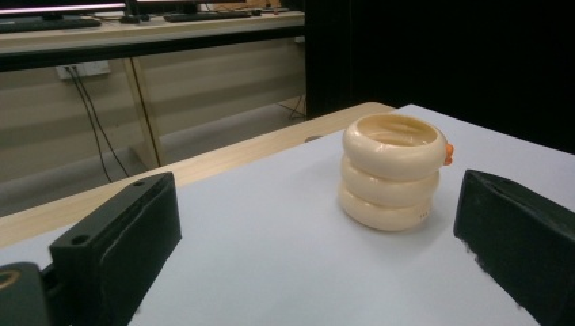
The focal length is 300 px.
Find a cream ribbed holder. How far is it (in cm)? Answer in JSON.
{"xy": [398, 150], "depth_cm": 26.2}
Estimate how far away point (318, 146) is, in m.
0.473
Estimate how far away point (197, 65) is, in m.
1.482
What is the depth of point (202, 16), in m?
1.524
